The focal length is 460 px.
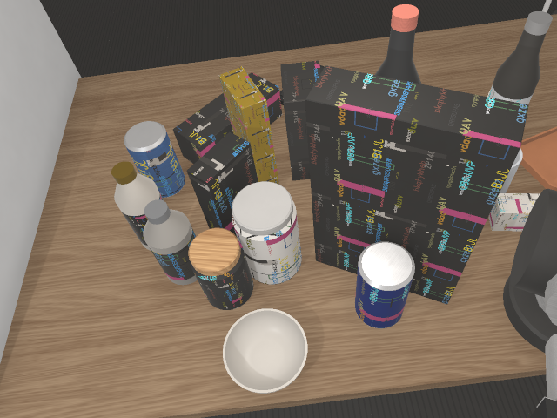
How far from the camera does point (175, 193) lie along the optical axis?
78.6cm

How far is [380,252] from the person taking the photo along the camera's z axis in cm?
54.6

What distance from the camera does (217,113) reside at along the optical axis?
0.800 m

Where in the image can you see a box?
(223, 178)

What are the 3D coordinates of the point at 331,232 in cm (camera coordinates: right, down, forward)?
(7.0, 3.2, 60.7)

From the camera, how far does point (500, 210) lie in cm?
65.3

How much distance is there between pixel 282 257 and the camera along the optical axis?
0.611 meters

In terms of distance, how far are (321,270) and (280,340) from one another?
0.397ft

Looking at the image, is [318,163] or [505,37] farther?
[505,37]

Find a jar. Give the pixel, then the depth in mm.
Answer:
(221,268), 564 mm

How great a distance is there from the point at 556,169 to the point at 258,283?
51.8 cm

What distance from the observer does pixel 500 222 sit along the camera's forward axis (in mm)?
668

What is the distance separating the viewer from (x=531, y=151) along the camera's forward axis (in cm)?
76.6

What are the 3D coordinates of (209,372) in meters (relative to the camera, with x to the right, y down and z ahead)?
(-0.091, 0.215, 0.605)

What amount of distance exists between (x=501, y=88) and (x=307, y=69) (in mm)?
294

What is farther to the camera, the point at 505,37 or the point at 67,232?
the point at 505,37

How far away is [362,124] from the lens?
433 millimetres

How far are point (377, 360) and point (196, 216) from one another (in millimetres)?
363

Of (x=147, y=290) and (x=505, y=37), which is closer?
(x=147, y=290)
